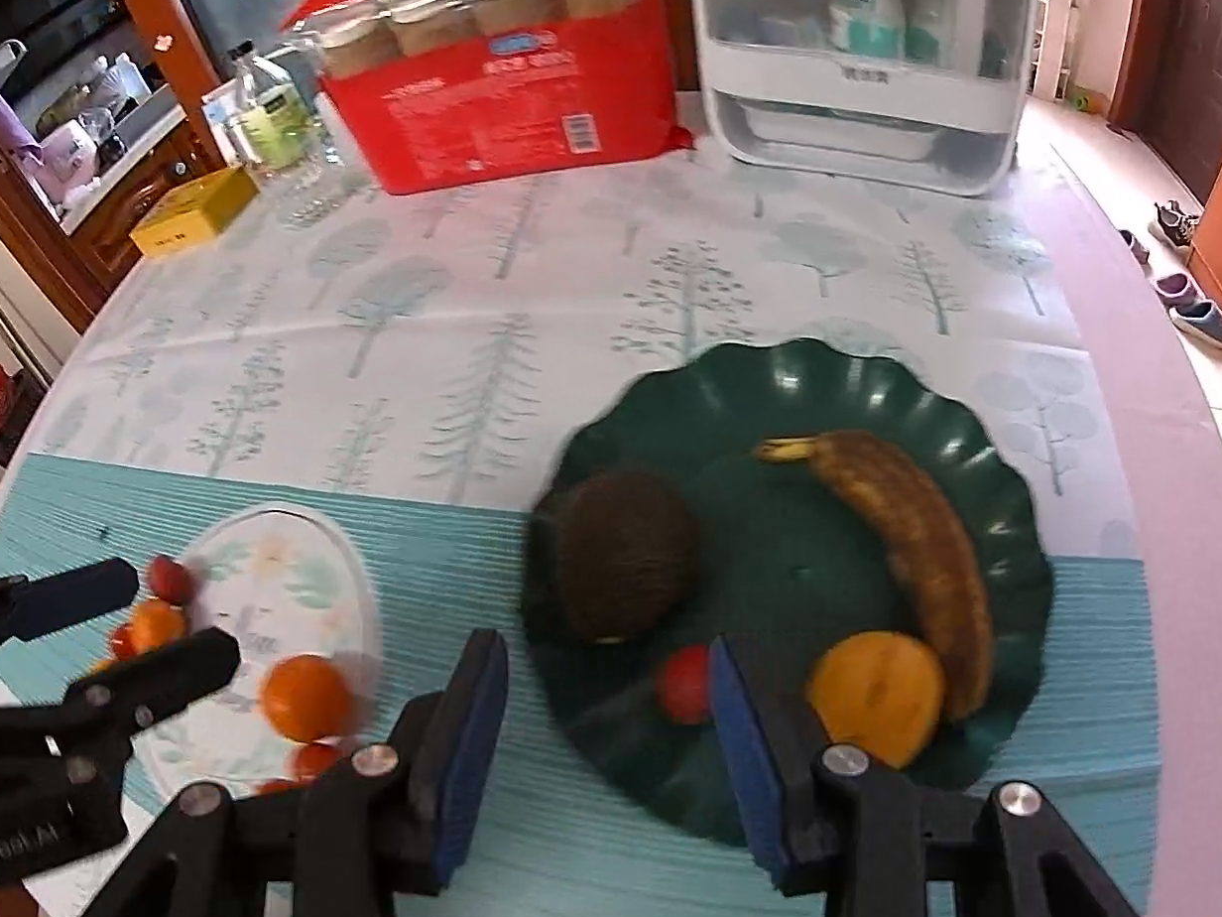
If the green plate @ (804,390) were nudged away from the picture's centre line, which way would it travel, right or left?
Answer: Right
From the camera's view, would pushing the dark round fruit @ (621,559) on its right side make it slide toward the brown banana?
Answer: No
Once the photo is flipped top to bottom, which side of the frame holds the brown banana, left or right?
Answer: Right
If the yellow-orange fruit @ (879,698) were spun around to face directly away from the dark round fruit @ (621,559), which side of the picture would it be facing, left or right?
Answer: Right
If the frame stays fixed, which way must the picture move to put the green plate @ (804,390) in the centre, left or right?
Answer: Left
